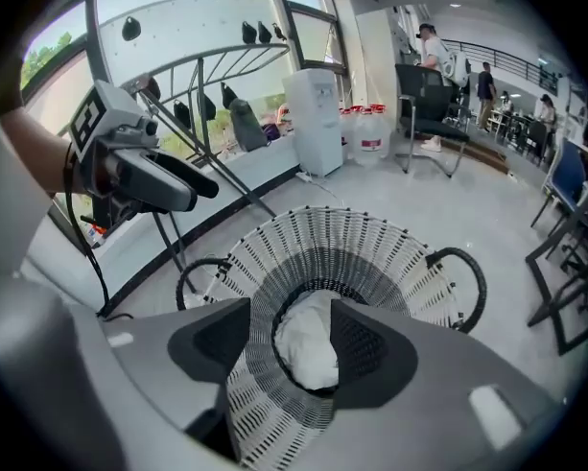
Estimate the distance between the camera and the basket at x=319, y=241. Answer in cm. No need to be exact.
39
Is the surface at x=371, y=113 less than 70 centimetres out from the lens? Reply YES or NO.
NO.
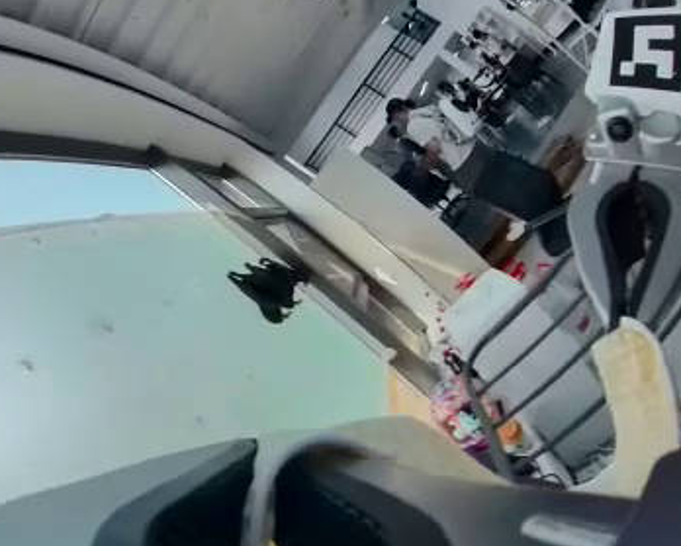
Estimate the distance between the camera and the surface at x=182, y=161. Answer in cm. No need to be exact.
177
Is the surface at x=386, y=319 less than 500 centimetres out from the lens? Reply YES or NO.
YES.
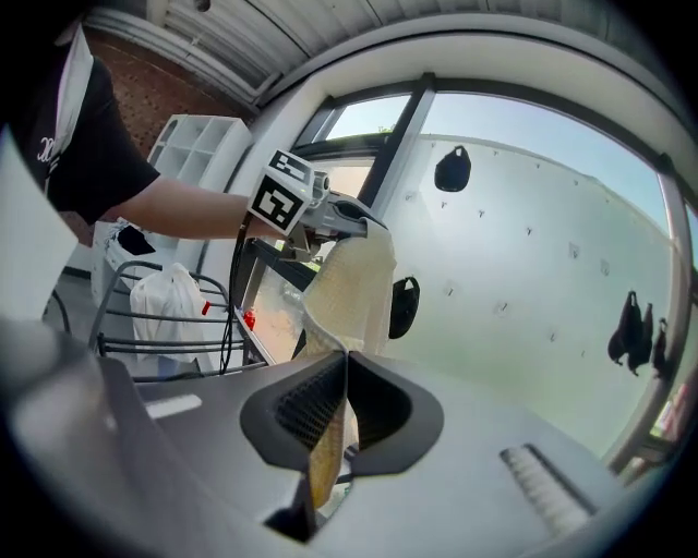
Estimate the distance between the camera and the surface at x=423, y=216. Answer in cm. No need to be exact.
62
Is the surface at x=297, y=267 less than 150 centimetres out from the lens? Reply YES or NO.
YES.
